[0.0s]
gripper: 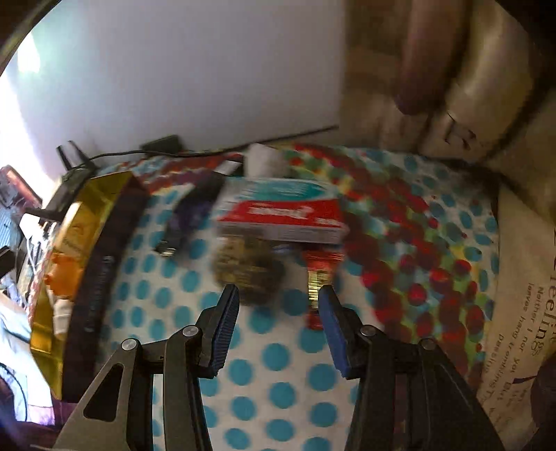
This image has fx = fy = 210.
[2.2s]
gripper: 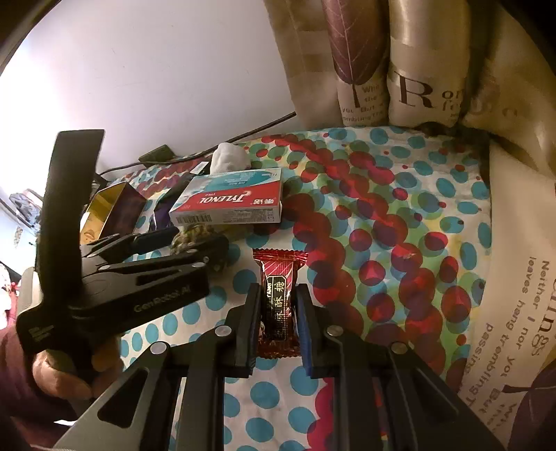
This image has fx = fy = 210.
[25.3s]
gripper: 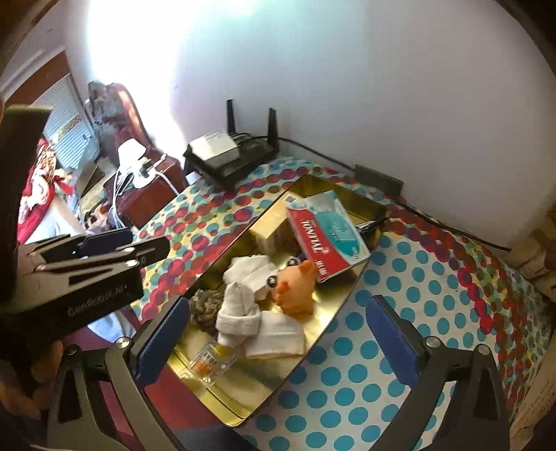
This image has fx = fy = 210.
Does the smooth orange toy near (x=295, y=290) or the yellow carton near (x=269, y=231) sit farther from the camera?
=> The yellow carton.
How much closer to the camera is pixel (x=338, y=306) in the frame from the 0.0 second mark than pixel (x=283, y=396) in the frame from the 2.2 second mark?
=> 36 mm.
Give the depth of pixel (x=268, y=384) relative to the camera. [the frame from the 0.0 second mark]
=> 142 mm.
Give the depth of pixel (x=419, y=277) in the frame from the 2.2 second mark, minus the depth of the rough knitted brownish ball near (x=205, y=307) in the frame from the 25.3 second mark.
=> -86 mm.
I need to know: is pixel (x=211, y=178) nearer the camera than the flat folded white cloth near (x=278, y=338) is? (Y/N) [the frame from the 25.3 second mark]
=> N.
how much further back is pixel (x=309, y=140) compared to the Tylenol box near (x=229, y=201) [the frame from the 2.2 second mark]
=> 69 mm.
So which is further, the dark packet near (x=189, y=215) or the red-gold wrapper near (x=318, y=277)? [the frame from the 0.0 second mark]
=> The dark packet.
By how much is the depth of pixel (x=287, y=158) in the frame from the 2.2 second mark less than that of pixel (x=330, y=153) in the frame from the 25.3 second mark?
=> 156 mm.
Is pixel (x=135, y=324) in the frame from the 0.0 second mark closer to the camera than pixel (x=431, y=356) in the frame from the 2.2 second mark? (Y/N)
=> N.
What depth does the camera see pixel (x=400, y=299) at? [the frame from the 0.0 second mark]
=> 157 mm.
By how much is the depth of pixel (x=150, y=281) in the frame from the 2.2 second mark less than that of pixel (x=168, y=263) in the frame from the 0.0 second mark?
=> 116 mm.
